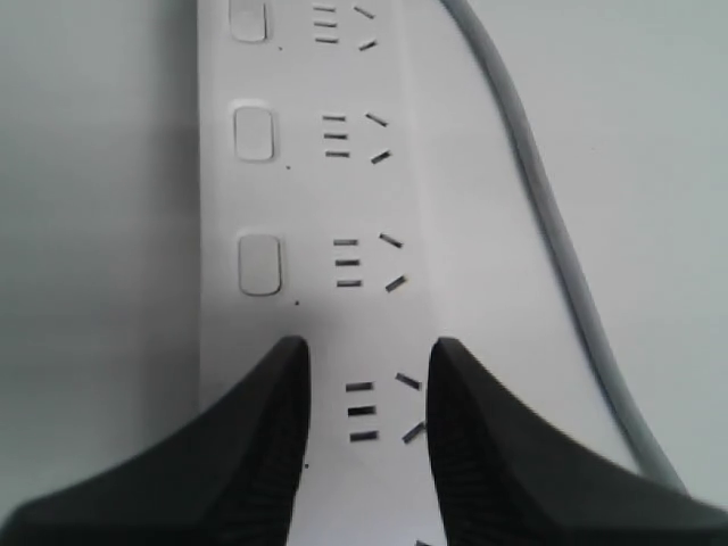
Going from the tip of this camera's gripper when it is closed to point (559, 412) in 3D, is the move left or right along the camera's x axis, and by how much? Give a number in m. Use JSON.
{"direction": "right", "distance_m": 0.073}

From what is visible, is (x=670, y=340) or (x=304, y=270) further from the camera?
(x=670, y=340)

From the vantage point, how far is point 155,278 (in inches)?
7.19

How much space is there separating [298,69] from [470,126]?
0.284ft

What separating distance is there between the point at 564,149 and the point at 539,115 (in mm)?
19

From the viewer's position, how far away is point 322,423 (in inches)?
6.10

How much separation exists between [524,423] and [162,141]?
158 millimetres

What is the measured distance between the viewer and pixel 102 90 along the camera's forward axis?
0.194 meters

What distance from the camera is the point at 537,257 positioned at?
0.233 metres

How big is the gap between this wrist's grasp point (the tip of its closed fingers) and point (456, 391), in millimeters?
32

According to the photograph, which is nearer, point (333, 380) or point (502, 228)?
point (333, 380)

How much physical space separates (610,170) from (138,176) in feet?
0.659

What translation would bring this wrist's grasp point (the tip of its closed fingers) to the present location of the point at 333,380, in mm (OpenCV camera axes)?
(-10, 4, 40)

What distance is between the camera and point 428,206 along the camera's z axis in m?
0.220

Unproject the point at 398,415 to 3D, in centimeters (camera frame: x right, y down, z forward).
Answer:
(1.0, 4.8, 16.2)

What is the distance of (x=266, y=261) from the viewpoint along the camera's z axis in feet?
0.538

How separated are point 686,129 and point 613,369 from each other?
134 millimetres

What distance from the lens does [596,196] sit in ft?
0.825

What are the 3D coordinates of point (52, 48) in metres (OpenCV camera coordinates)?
(-0.106, -0.069, 0.194)

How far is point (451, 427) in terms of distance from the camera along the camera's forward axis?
0.319 feet

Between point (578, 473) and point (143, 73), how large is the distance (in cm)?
18.9

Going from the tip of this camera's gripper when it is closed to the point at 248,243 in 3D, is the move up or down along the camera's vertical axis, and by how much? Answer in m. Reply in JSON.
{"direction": "up", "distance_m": 0.035}

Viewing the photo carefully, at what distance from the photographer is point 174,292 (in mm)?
183

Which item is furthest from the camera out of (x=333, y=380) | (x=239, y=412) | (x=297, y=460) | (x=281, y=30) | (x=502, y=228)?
(x=502, y=228)

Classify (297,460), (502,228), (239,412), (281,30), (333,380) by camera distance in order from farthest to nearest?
(502,228), (281,30), (333,380), (297,460), (239,412)

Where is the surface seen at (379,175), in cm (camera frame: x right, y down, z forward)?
(0.5, -2.4, 18.1)
